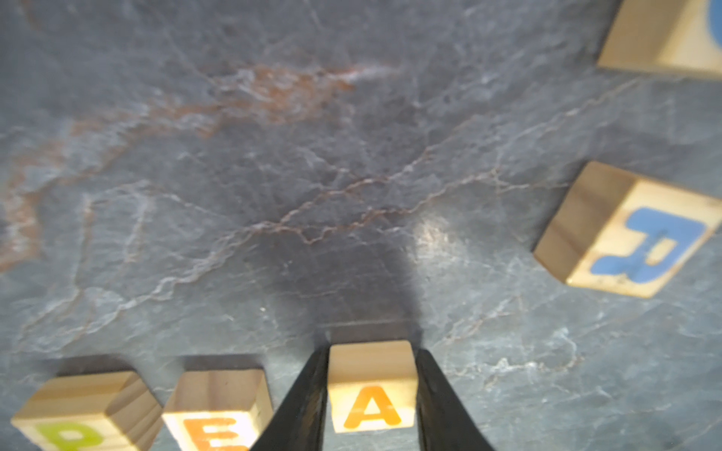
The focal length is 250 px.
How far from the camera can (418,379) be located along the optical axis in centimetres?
8.4

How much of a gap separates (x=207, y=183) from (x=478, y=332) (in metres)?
0.101

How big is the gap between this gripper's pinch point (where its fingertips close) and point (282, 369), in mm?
32

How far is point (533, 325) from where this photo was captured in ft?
0.315

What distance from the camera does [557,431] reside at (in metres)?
0.136

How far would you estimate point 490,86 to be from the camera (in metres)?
0.058

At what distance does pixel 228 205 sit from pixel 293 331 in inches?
1.88

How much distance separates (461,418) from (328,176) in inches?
2.61

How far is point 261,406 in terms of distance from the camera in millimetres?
95

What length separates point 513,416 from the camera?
126mm

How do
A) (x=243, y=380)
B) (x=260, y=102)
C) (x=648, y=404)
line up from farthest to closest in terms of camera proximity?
(x=648, y=404)
(x=243, y=380)
(x=260, y=102)

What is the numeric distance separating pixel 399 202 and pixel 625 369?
135 millimetres

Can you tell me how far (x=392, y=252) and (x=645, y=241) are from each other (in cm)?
6.3

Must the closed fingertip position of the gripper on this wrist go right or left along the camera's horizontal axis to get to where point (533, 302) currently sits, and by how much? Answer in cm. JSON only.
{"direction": "right", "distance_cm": 6.1}

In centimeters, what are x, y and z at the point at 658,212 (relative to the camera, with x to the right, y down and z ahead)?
(7.0, -0.2, 5.9)

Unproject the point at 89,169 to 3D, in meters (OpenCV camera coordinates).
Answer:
(-0.066, -0.012, 0.061)

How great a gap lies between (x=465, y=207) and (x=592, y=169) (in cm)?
3.2

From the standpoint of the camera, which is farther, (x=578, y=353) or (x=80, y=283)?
(x=578, y=353)

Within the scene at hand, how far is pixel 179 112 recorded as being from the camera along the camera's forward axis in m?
0.056

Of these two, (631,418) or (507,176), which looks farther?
(631,418)

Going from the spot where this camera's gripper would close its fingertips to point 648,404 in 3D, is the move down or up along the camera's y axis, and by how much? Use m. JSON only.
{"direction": "down", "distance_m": 0.037}

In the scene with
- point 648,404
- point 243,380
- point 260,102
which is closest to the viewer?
point 260,102

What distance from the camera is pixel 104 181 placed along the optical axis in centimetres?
6.2

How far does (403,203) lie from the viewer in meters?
0.070

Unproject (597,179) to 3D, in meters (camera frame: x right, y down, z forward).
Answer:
(0.059, -0.010, 0.064)

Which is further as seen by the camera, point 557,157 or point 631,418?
point 631,418

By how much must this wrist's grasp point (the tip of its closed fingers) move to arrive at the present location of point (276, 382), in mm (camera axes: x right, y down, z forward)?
(-35, 10, 7)
